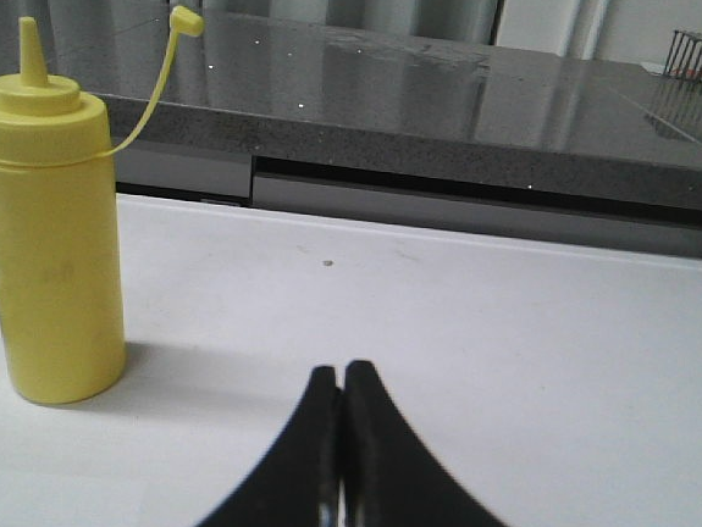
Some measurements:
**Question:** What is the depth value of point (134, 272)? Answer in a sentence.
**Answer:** As far as I can tell, point (134, 272) is 18.4in from the camera.

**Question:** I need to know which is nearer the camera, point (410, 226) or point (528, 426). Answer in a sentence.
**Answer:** Comparing point (410, 226) with point (528, 426), the nearer to the camera is point (528, 426).

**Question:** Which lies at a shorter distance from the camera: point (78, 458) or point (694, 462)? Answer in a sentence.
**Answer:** The nearer to the camera, of point (78, 458) and point (694, 462), is point (78, 458).

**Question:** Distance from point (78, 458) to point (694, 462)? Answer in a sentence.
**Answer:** A string stretched from point (694, 462) to point (78, 458) would measure 13.6in.

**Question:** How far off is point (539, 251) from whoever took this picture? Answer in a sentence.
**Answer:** Relative to the camera, point (539, 251) sits at a depth of 22.9in.

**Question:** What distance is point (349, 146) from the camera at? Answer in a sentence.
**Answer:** The range from the camera to point (349, 146) is 21.6in.

